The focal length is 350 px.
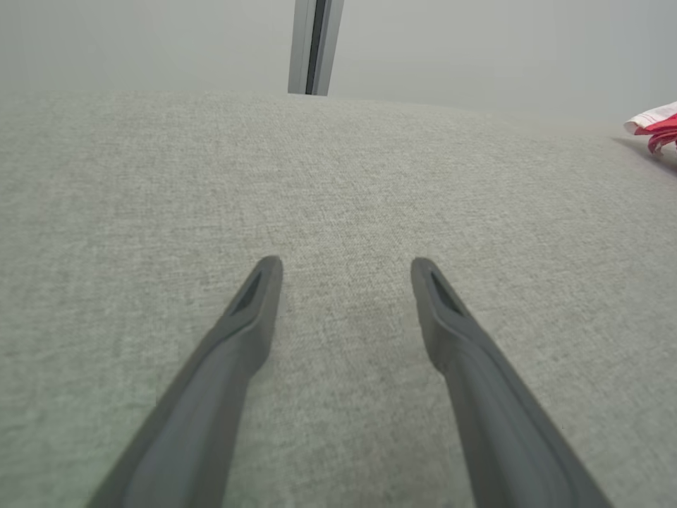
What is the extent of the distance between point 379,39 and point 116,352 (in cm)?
59.0

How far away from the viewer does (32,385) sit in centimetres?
8.4

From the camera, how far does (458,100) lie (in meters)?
0.646

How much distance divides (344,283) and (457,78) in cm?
64.1

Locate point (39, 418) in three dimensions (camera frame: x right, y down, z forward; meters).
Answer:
(-0.068, 0.037, 0.079)

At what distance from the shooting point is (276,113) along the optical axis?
0.704 feet

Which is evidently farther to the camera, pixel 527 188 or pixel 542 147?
pixel 542 147

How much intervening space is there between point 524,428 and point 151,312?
96 mm

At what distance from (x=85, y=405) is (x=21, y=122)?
0.533 feet

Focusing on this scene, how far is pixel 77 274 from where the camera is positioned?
0.107 meters

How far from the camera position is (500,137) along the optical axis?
24.4cm

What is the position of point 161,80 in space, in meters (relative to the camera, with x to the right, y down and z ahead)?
(-0.244, -0.240, 0.477)

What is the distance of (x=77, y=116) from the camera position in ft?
0.584

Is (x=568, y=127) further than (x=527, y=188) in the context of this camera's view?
Yes

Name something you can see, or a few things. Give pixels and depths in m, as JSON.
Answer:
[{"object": "upright grey post", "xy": [313, 42], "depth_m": 0.526}]

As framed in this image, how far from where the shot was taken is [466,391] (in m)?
0.066

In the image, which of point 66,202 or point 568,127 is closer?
point 66,202

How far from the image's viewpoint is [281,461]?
0.264 feet
